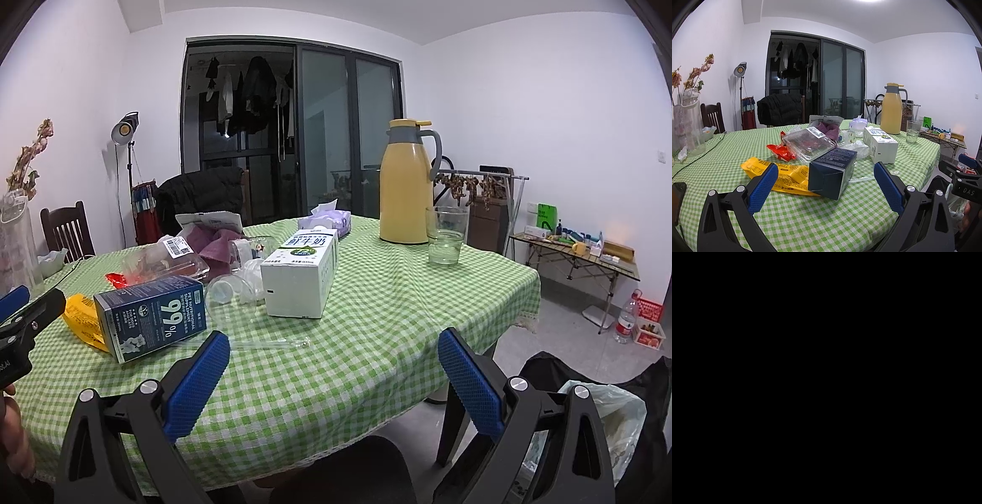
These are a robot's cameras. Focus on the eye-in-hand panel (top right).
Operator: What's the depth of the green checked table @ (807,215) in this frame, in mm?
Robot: 159
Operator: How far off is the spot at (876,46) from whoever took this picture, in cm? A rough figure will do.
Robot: 252
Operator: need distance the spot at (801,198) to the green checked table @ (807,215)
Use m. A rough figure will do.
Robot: 0.04
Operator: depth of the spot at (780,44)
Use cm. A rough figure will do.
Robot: 221
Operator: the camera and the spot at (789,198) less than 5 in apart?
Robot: no
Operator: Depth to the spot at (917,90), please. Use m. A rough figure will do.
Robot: 1.86
